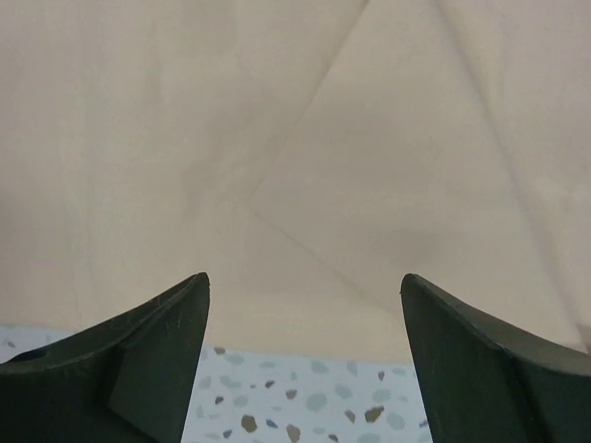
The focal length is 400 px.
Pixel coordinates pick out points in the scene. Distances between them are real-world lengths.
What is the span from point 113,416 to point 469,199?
25.8cm

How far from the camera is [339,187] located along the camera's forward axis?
0.921 ft

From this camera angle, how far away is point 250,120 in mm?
275

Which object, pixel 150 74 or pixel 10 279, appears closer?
pixel 150 74

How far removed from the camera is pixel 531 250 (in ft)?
0.903

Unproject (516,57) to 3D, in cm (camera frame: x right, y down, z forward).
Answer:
(14.0, -10.4, 24.7)

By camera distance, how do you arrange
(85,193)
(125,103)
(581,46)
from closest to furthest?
1. (581,46)
2. (125,103)
3. (85,193)

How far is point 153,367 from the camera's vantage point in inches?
3.70

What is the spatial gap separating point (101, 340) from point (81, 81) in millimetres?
261

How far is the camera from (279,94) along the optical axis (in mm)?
269

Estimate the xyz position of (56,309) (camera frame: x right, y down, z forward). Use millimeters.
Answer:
(-206, 77, 343)

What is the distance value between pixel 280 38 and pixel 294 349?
232 millimetres

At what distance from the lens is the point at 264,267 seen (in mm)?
304

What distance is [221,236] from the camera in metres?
0.300

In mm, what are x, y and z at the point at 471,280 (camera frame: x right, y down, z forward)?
(131, 44, 287)

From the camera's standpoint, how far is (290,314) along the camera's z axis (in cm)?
31.4

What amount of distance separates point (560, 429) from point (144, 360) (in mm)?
81

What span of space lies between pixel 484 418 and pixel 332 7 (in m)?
0.248

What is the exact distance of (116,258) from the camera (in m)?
0.320

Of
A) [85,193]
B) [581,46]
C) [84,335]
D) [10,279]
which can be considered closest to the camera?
[84,335]

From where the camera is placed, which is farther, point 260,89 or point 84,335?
point 260,89

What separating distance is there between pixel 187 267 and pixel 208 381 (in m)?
0.106
